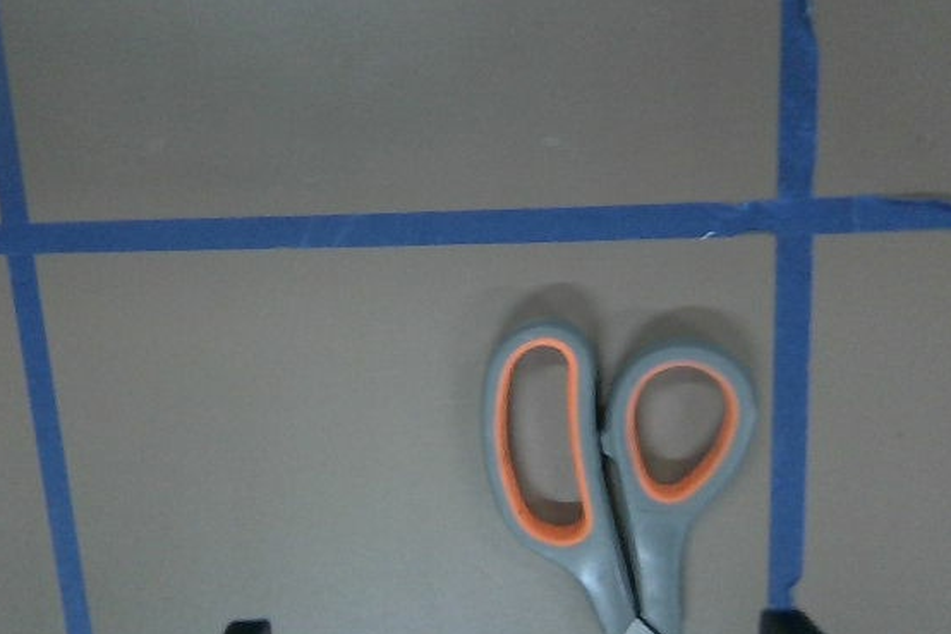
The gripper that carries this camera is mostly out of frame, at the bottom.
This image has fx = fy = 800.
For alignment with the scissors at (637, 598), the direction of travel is right.
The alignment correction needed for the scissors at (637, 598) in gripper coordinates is 44 mm right and 29 mm down.
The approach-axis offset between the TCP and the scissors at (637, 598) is 82 mm.
